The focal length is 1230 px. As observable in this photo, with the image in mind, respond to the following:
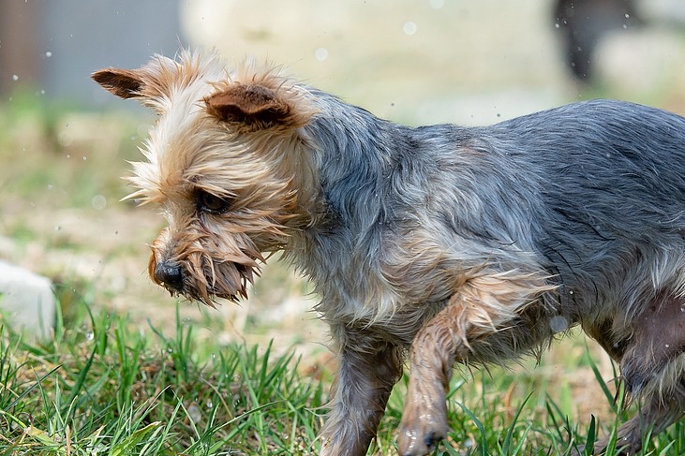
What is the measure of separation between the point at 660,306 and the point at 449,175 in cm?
76

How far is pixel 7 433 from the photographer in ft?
10.6

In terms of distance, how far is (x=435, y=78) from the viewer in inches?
346

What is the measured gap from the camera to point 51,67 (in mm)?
10412

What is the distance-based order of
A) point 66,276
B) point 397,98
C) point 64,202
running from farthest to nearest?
point 397,98 → point 64,202 → point 66,276

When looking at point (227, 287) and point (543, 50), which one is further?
point (543, 50)

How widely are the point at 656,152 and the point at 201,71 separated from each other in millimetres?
1275

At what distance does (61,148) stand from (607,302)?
5.04 metres

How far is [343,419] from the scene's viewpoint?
335cm

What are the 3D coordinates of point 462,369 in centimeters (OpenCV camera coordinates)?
(37, 43, 379)

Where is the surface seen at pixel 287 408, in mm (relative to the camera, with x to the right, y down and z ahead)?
(-168, 547, 3718)

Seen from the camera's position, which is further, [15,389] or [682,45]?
[682,45]

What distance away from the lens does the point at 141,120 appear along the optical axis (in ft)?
26.9

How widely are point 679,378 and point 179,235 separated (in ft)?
5.27

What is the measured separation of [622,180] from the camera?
3.39 metres

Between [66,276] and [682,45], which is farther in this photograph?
[682,45]

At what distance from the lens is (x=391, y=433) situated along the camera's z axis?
3.75 m

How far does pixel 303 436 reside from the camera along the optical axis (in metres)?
3.66

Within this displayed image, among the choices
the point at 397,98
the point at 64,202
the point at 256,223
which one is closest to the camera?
the point at 256,223

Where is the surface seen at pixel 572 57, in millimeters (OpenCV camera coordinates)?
(1692, -1259, 9170)

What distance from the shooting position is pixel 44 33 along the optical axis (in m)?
10.5

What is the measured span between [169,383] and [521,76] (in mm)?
5698

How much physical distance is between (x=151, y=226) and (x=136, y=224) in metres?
0.08
